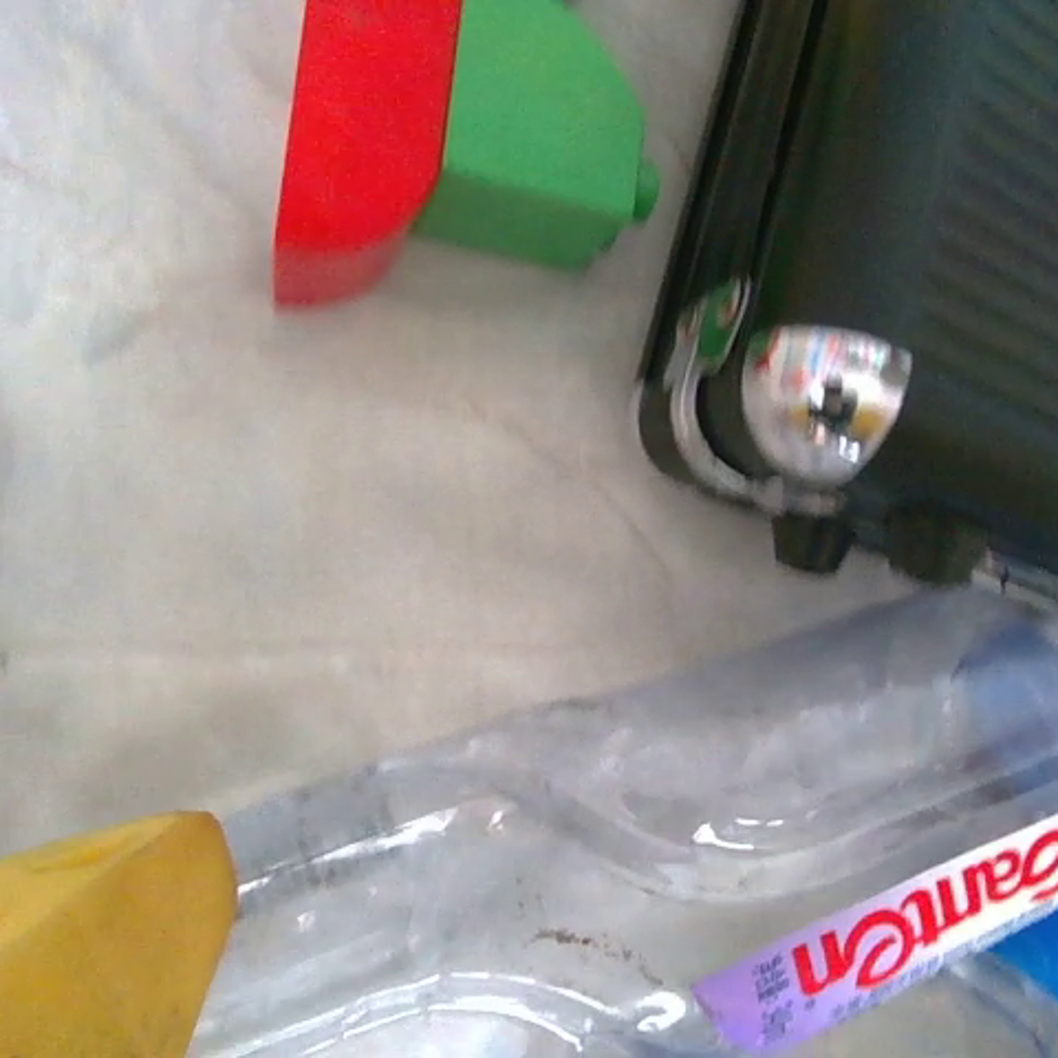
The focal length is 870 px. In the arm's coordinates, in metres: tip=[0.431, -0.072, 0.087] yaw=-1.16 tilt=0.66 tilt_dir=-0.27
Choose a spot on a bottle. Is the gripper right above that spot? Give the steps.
Bottle: pixel (591, 876)
Spot straight below the gripper: (510, 759)
Offset right in the picture ≈ 0.004 m
Offset up in the picture ≈ -0.011 m
Picture right, in the arm's axes = (cos(yaw), sin(yaw)) = (cos(-1.16), sin(-1.16)) = (0.399, -0.917)
Picture up, in the arm's axes = (-sin(yaw), cos(yaw)) = (0.917, 0.399)
Move = offset right × picture right + offset up × picture up = 0.004 × (0.399, -0.917) + (-0.011) × (0.917, 0.399) = (-0.008, -0.008) m
New position = tip + move = (0.431, -0.072) + (-0.008, -0.008) = (0.423, -0.080) m
Length of the move = √((-0.008)² + (-0.008)²) = 0.011 m
Lined up (within 0.02 m)? 0.011 < 0.02, so yes
